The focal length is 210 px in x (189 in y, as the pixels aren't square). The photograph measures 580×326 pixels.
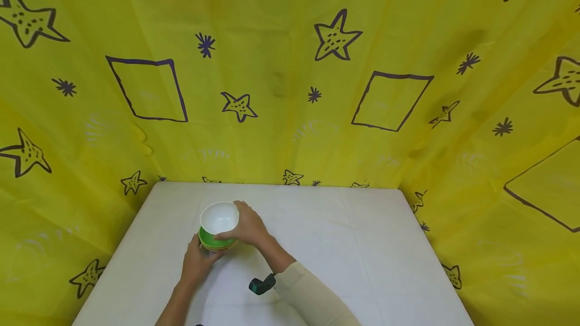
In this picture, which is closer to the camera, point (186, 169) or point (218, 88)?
point (218, 88)

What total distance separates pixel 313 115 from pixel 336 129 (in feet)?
0.303

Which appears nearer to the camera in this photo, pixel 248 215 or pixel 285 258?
pixel 285 258

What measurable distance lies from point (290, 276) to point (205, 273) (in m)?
0.262

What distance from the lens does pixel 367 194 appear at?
2.826ft

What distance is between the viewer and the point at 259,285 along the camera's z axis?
457 mm

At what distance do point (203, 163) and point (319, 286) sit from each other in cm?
55.3

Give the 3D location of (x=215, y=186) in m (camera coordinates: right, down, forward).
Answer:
(-0.282, 0.103, 0.852)

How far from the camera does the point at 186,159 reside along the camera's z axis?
0.731 meters

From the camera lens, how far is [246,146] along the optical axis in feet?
2.309

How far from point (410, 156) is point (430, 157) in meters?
0.087

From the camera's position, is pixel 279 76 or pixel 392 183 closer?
pixel 279 76

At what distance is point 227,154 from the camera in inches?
28.63

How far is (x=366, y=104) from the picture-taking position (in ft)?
1.905

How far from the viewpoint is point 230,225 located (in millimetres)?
606

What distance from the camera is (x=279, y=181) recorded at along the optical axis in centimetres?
85.3

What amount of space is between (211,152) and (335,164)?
438 millimetres

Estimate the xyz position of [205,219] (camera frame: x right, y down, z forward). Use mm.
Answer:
(-225, 173, 597)

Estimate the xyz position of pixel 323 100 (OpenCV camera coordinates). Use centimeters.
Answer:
(9.9, -18.9, 57.3)

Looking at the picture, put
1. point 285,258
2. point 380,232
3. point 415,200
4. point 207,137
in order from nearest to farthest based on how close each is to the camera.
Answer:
point 285,258, point 207,137, point 380,232, point 415,200

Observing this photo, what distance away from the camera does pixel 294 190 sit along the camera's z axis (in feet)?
2.774

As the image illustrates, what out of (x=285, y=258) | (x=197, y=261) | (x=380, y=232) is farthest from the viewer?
(x=380, y=232)

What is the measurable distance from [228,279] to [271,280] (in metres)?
0.210
